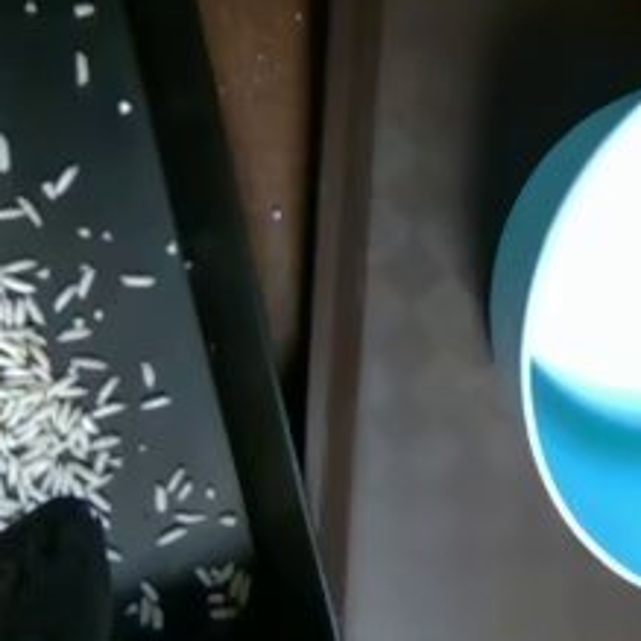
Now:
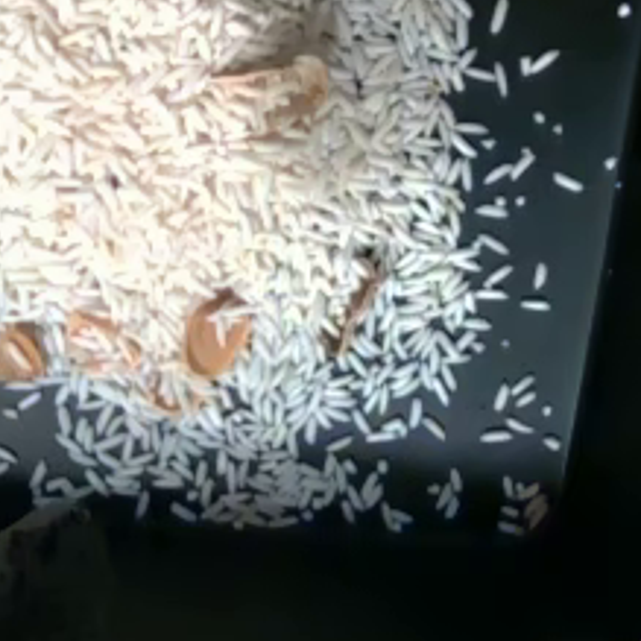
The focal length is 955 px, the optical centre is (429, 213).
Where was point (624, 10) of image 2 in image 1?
[125, 106]
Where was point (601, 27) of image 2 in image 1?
[109, 129]
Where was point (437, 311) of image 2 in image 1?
[60, 445]
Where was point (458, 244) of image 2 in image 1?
[53, 376]
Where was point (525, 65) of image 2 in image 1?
[49, 190]
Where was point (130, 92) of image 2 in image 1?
out of view
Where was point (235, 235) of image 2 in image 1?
out of view
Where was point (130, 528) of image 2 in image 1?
out of view
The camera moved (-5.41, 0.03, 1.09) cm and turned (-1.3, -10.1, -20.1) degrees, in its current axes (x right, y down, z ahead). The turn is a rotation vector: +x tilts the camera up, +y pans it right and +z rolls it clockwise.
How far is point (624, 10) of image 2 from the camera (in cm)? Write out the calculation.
Same point in image 1: (125, 106)
Lens distortion: small
Corrected for the turn = (125, 106) rotated by (1.3, 10.1, 20.1) degrees = (355, 22)
Shift in x = 355 - 624 = -269 px
Pixels from centre = 355 - 429 = -74 px
Depth = (focal length · move right - pixels from centre · move ahead) / shift = (955 · (-5.41) - (-74) · 1.09) / (-269) = (-5166.55 - (-80.66)) / (-269) = -5085.89 / (-269) = 18.9 cm
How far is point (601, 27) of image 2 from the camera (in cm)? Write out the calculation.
Same point in image 1: (109, 129)
Lens distortion: small
Corrected for the turn = (109, 129) rotated by (1.3, 10.1, 20.1) degrees = (333, 38)
Shift in x = 333 - 601 = -268 px
Pixels from centre = 333 - 429 = -96 px
Depth = (focal length · move right - pixels from centre · move ahead) / shift = (955 · (-5.41) - (-96) · 1.09) / (-268) = (-5166.55 - (-104.64)) / (-268) = -5061.91 / (-268) = 18.9 cm
